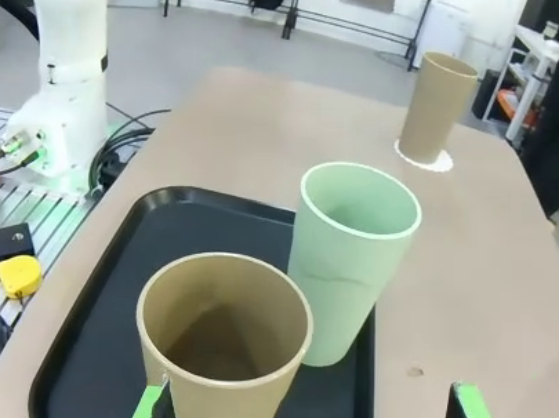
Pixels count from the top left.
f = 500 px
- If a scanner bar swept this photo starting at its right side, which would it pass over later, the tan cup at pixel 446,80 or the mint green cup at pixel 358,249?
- the mint green cup
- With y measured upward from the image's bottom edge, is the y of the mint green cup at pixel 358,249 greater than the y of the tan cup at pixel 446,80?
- no
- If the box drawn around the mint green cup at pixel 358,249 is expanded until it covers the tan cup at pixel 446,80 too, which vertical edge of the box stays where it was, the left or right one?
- left
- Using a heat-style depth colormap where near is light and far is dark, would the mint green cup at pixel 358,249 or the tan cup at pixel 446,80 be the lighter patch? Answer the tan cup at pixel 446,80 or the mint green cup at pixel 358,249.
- the mint green cup
